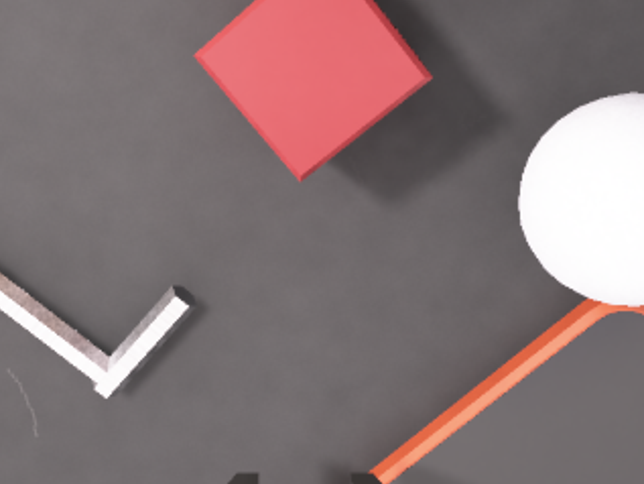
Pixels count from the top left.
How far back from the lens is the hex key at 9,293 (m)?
From the viewpoint of this photo, the hex key at 9,293 is 0.185 metres away.
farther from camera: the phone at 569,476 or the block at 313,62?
Measured from the camera, the farther of the phone at 569,476 and the block at 313,62 is the phone.
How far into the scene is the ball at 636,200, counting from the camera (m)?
The range from the camera to the ball at 636,200 is 0.140 metres.
